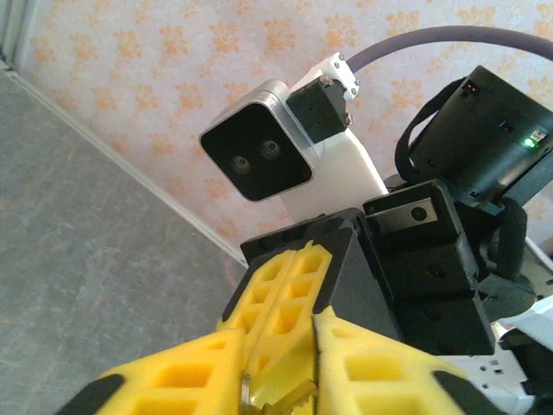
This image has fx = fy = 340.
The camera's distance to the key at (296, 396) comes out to 9 cm.
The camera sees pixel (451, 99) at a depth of 18 cm.
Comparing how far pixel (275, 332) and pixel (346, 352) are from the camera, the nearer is pixel (346, 352).
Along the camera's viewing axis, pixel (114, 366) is 41 cm out.
